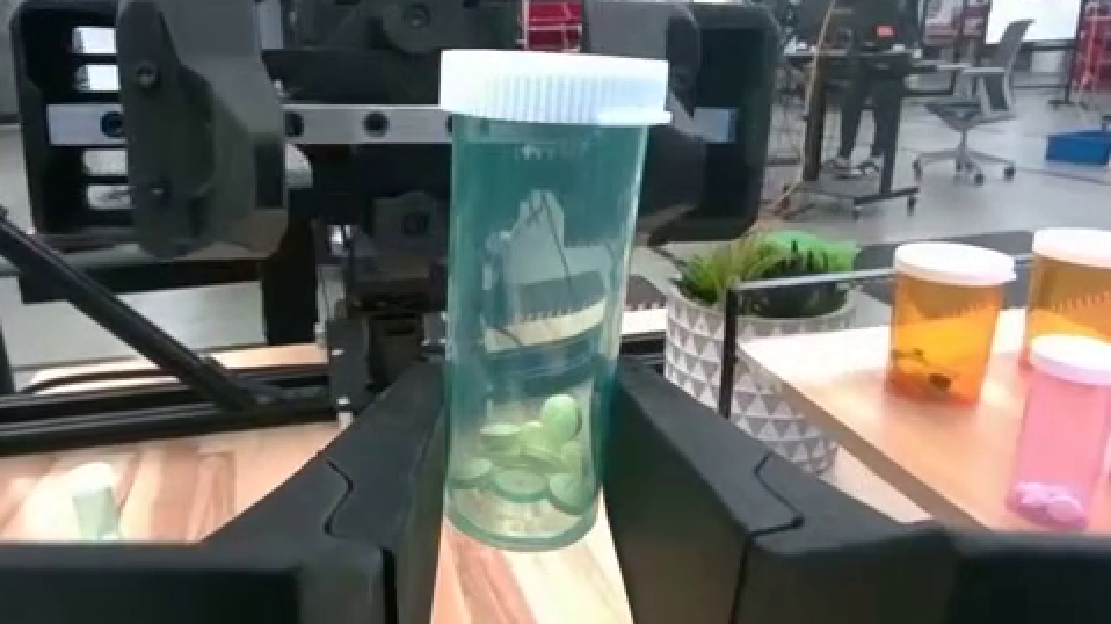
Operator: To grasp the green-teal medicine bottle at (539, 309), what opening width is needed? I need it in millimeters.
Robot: 22 millimeters
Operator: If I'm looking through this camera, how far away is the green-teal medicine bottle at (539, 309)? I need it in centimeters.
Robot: 9.2 centimeters
